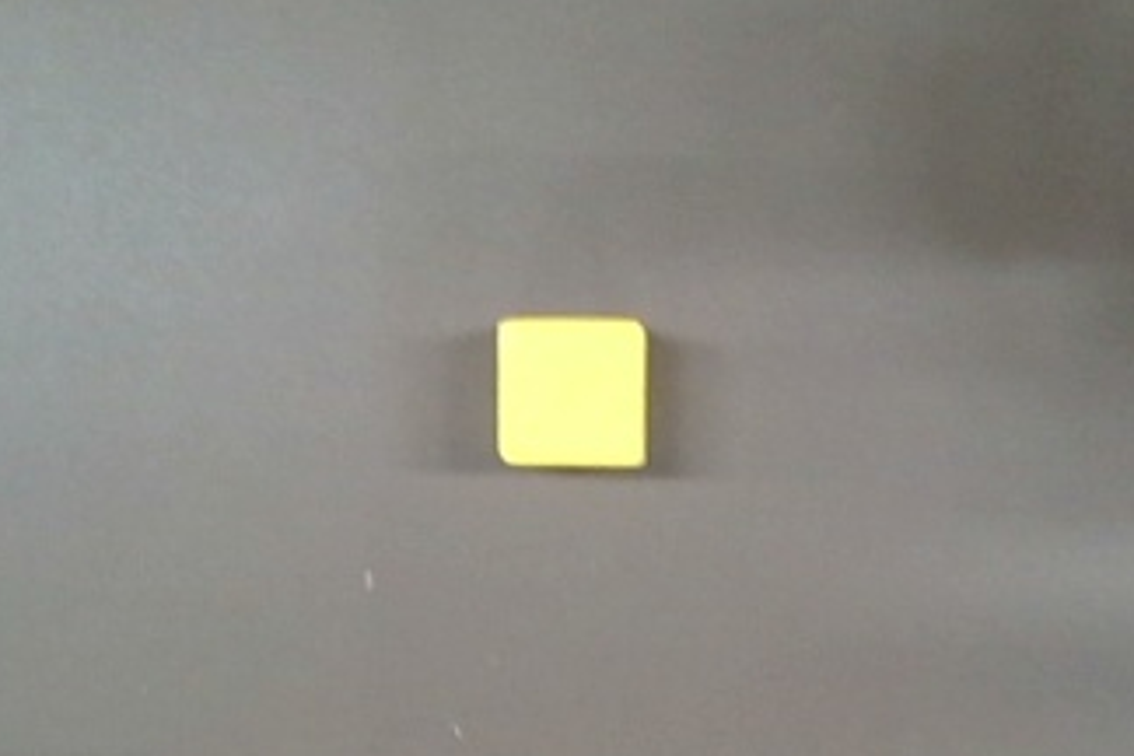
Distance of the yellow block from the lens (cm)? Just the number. 46.5
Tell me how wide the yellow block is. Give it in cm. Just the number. 5.0
